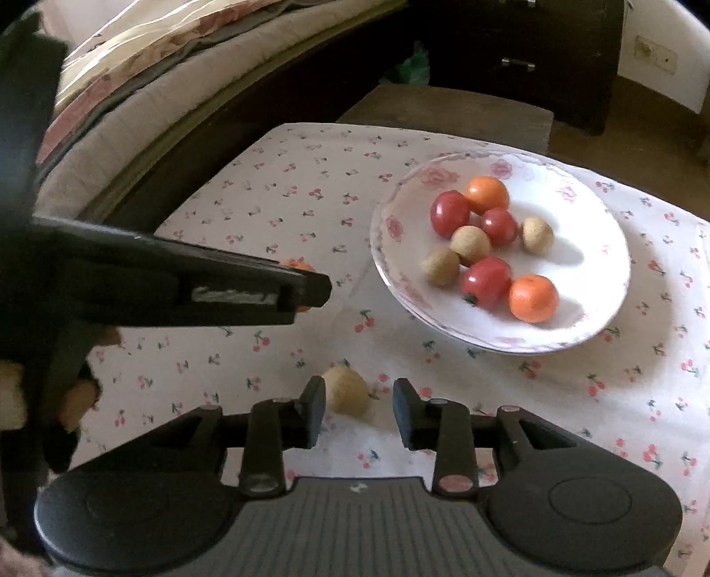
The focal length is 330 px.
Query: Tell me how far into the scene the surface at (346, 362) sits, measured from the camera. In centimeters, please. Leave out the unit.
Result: 22
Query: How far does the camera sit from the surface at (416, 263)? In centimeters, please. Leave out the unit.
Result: 23
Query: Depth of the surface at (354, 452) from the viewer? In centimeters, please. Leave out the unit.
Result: 18
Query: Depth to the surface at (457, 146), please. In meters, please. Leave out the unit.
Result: 0.31
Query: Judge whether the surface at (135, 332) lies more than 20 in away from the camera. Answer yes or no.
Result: no
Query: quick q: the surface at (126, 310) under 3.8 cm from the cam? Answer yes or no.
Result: no
